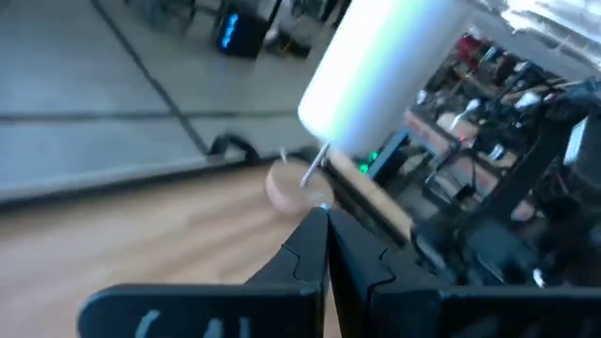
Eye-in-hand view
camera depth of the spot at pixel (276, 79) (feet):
11
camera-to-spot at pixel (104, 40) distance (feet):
7
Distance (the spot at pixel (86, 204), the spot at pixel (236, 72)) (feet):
9
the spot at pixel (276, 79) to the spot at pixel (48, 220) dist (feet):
10
